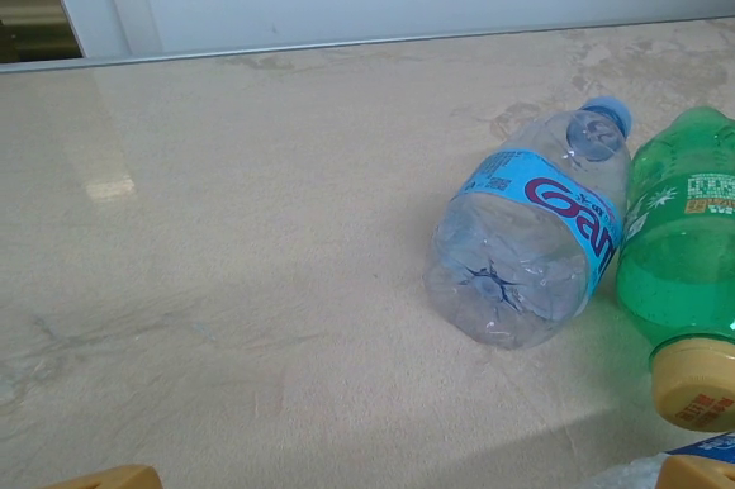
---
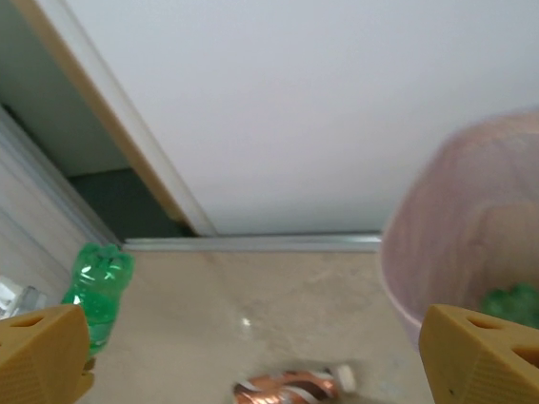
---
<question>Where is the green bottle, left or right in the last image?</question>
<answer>Left</answer>
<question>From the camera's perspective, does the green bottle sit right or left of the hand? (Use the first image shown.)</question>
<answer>Right</answer>
